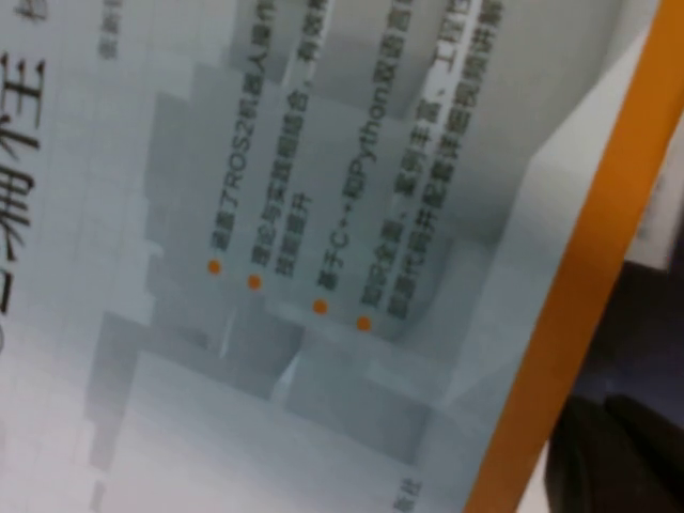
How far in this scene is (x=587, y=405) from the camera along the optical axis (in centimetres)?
10.9

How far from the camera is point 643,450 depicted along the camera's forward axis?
9.5 cm

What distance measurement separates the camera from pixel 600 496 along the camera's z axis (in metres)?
0.08

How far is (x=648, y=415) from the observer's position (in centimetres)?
10.6

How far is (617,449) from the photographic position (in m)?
0.09
